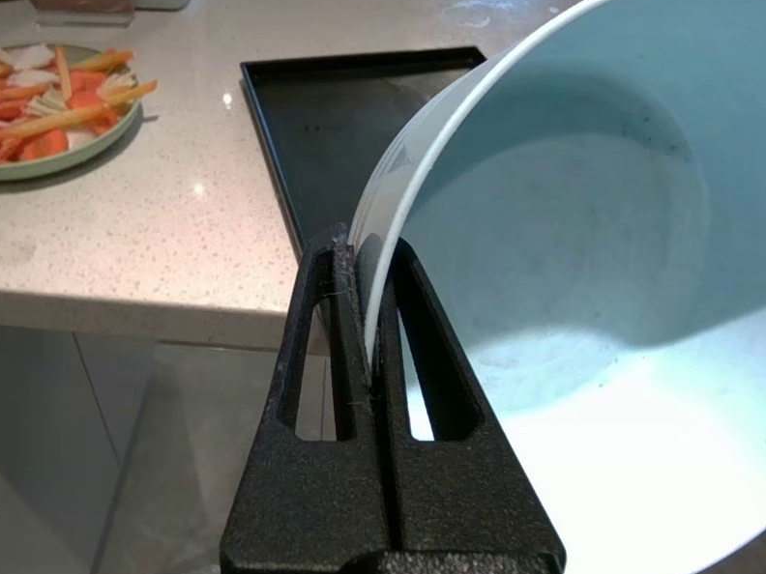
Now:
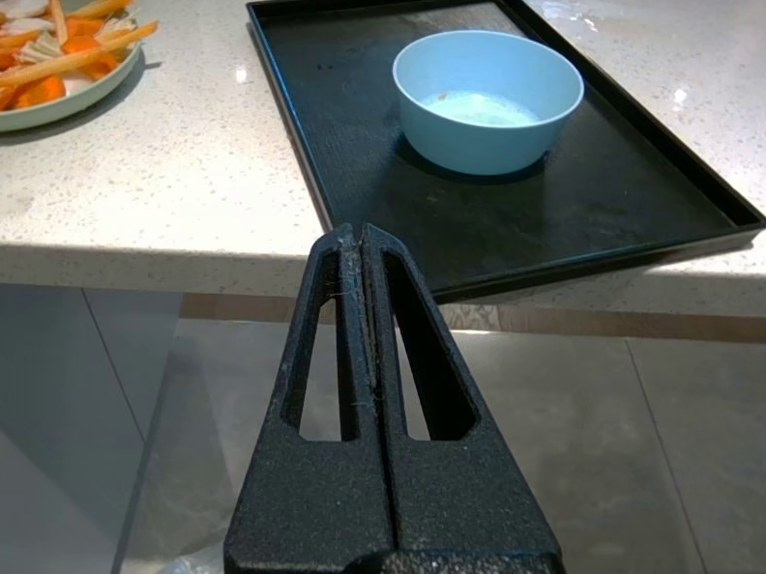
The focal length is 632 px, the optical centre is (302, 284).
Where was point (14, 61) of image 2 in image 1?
[21, 113]
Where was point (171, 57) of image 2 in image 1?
[168, 111]
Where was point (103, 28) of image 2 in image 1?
[104, 83]
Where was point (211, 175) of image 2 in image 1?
[203, 230]
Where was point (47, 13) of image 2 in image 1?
[52, 65]
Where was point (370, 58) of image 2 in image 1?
[355, 121]
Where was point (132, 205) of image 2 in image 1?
[128, 257]
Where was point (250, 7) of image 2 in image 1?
[244, 66]
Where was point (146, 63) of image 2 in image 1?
[144, 116]
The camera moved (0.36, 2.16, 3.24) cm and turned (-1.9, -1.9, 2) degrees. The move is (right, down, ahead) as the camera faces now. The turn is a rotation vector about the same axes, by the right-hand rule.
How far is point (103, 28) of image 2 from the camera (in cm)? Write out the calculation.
Match in image 1: (104, 83)
Lens distortion: small
With the camera's turn undone = (104, 83) rotated by (1.9, 1.9, -2) degrees = (118, 69)
Shift in y = 69 - 28 = 41 px
Pixels from centre = 69 - 284 = -215 px
Depth = (focal length * move down - pixels from centre * move ahead) / shift = (632 * 2.16 - (-215) * 3.24) / 41 = (1365.12 - (-696.6)) / 41 = 2061.72 / 41 = 50.3 cm
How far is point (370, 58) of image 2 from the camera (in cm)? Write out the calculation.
Match in image 1: (355, 121)
Lens distortion: small
With the camera's turn undone = (355, 121) rotated by (1.9, 1.9, -2) degrees = (371, 96)
Shift in y = 96 - 58 = 38 px
Pixels from centre = 96 - 284 = -188 px
Depth = (focal length * move down - pixels from centre * move ahead) / shift = (632 * 2.16 - (-188) * 3.24) / 38 = (1365.12 - (-609.12)) / 38 = 1974.24 / 38 = 52.0 cm
